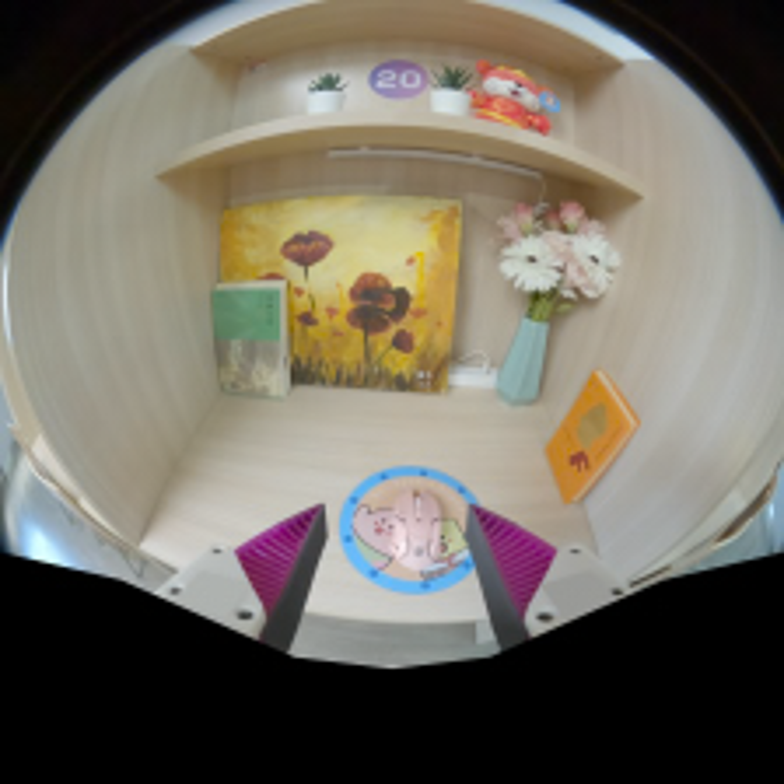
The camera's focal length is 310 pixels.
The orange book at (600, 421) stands 0.19 m high.
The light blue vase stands 0.19 m high.
